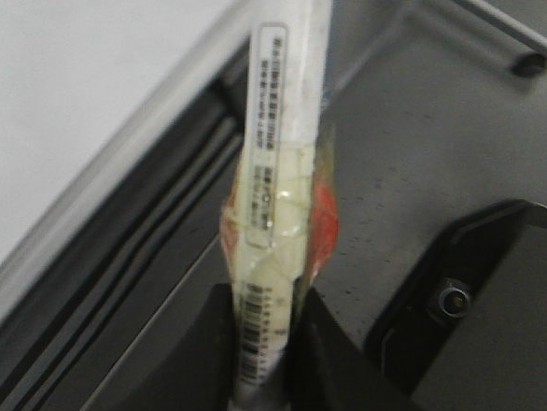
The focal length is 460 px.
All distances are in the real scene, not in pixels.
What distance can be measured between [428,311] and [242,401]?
819 mm

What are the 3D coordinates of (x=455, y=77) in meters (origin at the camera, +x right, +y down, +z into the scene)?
(0.410, -0.290, 1.044)

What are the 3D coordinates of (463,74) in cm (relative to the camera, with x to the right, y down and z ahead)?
(42.8, -29.6, 104.3)

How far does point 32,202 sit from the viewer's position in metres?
0.218

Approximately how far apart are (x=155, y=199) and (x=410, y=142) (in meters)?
0.787

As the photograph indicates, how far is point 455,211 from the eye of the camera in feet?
3.283

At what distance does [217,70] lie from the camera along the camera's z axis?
242 mm

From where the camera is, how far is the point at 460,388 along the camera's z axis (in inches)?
28.06

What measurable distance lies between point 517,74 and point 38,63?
1077 millimetres

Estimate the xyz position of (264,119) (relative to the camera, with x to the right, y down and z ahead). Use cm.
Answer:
(-0.2, -1.6, 8.6)

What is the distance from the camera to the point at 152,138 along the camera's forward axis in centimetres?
23.7

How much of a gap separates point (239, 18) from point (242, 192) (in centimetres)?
17.3

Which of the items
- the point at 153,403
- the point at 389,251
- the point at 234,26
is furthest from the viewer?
the point at 389,251

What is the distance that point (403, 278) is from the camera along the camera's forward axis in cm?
98.9

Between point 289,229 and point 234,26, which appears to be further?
point 234,26

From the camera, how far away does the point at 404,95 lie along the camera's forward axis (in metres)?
1.049

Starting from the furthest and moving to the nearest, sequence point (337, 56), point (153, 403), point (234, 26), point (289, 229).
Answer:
point (337, 56) > point (234, 26) > point (289, 229) > point (153, 403)

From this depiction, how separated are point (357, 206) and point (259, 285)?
0.950 meters

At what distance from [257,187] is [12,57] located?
0.152m

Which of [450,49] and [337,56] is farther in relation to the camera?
[450,49]

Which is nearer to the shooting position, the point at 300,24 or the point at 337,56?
the point at 300,24

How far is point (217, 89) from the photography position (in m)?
0.348

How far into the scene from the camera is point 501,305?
74.7 centimetres
